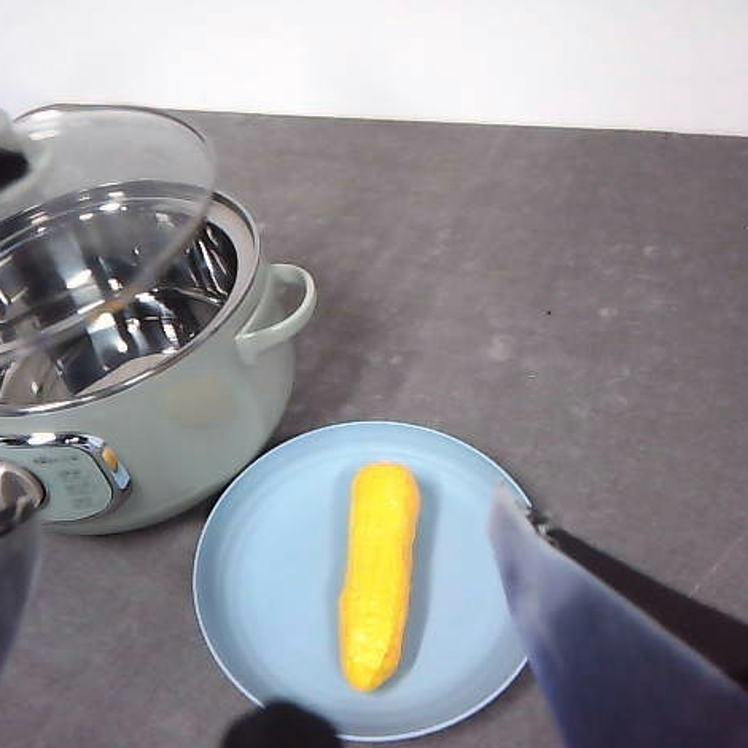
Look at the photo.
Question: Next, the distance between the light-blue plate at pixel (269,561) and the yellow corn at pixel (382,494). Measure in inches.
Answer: 3.2 inches

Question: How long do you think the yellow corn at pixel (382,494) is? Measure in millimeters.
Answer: 126 millimeters

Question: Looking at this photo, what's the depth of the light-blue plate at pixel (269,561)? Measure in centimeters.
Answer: 43.5 centimeters

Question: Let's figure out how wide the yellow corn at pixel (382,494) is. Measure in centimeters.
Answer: 3.5 centimeters

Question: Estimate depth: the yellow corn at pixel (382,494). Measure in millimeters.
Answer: 411 millimeters

